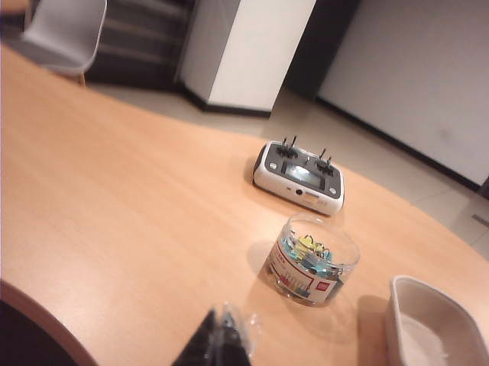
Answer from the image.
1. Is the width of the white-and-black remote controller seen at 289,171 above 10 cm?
yes
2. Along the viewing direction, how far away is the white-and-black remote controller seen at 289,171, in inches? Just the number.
25
